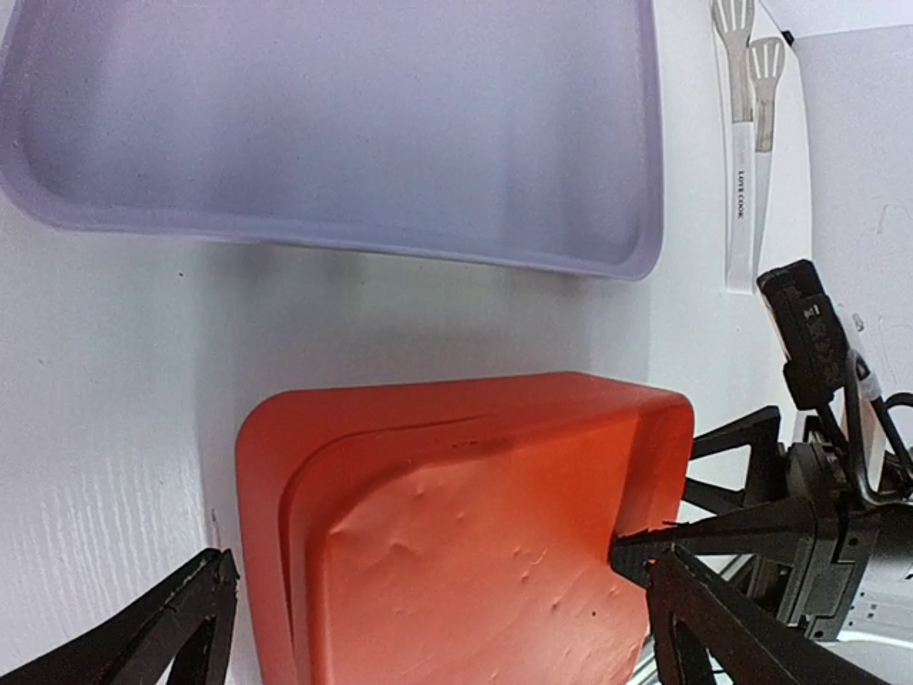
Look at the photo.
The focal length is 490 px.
### How far left or right of the fingertips is the purple tray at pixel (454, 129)?
Right 5mm

### In the wrist cam view, is the purple tray up or down from where the gripper points, and by how much?
[A] down 84mm [B] up 84mm
B

### What forward distance along the gripper's axis separates the fingertips from the purple tray?
[A] 139mm [B] 254mm [C] 76mm [D] 41mm
A

